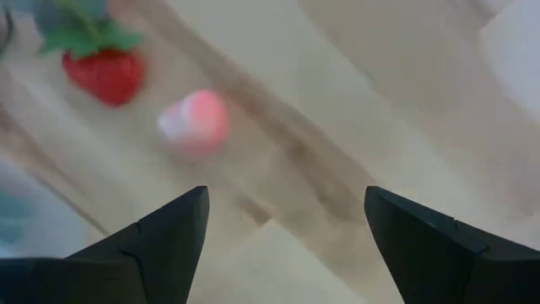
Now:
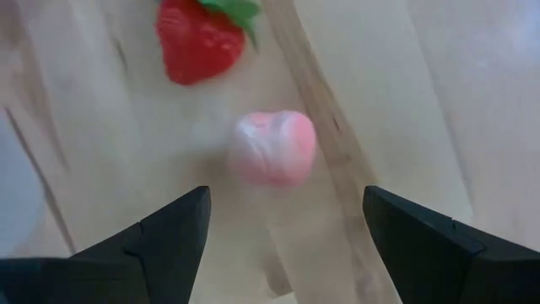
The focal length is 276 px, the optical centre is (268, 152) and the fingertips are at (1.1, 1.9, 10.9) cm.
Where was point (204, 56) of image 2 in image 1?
[114, 82]
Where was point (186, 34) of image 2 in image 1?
[90, 75]
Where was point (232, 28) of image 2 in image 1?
[119, 55]
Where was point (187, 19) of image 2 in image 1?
[83, 67]
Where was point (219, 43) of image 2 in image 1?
[118, 69]
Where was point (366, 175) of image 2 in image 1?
[290, 113]
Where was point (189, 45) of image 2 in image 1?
[97, 81]
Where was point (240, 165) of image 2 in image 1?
[174, 146]
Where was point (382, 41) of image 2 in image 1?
out of view
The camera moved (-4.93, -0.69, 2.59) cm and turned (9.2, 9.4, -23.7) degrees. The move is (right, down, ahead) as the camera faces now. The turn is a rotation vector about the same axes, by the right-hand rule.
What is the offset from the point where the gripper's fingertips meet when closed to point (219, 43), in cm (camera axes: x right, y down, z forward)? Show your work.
In image 1: (118, 69)
Lens distortion: small
Without the rotation = (118, 69) rotated by (-9.2, -9.4, 23.7) degrees = (106, 45)
Parallax in x = 106 - 219 = -113 px
Pixels from centre = 106 - 268 = -162 px
Depth = (focal length * move right - pixels from centre * move ahead) / parallax = (276 * (-4.93) - (-162) * 2.59) / (-113) = (-1360.68 - (-419.58)) / (-113) = -941.1 / (-113) = 8.3 cm
Right of the camera = (x - centre x) * depth / focal length = (219 - 268) * 8.3 / 276 = -1.5 cm
Down from the camera = (y - centre y) * depth / focal length = (43 - 152) * 8.3 / 276 = -3.3 cm
From the fingertips = (right, down, depth) - fingertips = (-1.5, -3.3, 8.3) - (1.1, 1.9, 10.9) = (-2.6, -5.2, -2.6) cm
Between the fingers? no
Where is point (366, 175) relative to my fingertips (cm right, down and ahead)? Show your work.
In image 1: (290, 113)
Lens distortion: small
Without the rotation = (290, 113) rotated by (-9.2, -9.4, 23.7) degrees = (250, 159)
Parallax in x = 250 - 366 = -116 px
Pixels from centre = 250 - 268 = -18 px
Depth = (focal length * move right - pixels from centre * move ahead) / parallax = (276 * (-4.93) - (-18) * 2.59) / (-116) = (-1360.68 - (-46.62)) / (-116) = -1314.06 / (-116) = 11.3 cm
Right of the camera = (x - centre x) * depth / focal length = (366 - 268) * 11.3 / 276 = 4.0 cm
Down from the camera = (y - centre y) * depth / focal length = (175 - 152) * 11.3 / 276 = 0.9 cm
From the fingertips = (right, down, depth) - fingertips = (4.0, 0.9, 11.3) - (1.1, 1.9, 10.9) = (2.9, -1.0, 0.4) cm
Between the fingers? maybe
